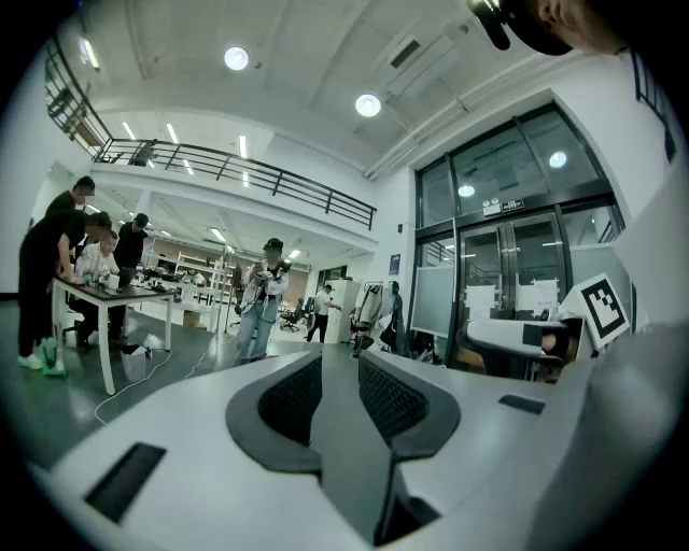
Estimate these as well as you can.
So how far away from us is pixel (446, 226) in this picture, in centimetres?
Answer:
278.1 cm.
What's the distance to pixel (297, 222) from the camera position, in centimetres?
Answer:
331.2 cm.
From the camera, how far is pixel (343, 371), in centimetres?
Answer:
224.1 cm.
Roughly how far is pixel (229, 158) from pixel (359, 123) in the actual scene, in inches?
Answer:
128.7 in.
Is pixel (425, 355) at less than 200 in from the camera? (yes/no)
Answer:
Yes.
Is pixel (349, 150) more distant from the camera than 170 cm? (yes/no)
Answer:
Yes.
